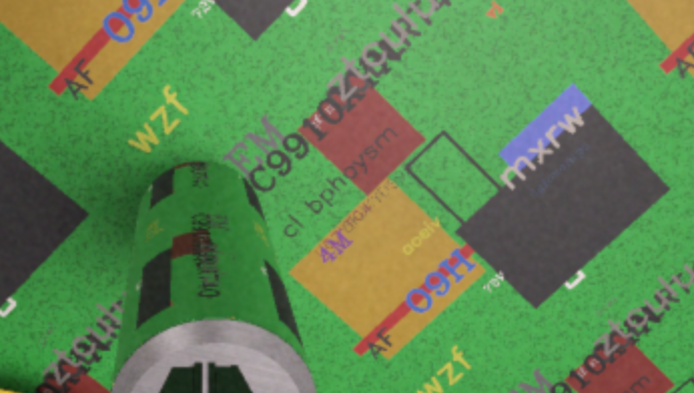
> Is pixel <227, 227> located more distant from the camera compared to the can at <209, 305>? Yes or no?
Yes
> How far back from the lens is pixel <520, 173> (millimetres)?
Somewhere near 326mm.
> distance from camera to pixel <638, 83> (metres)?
Somewhere near 0.323m.
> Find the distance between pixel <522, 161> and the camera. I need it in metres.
Close to 0.324m.
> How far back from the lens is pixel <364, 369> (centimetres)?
I'd say 34.4cm.
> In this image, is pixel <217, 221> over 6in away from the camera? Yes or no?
Yes
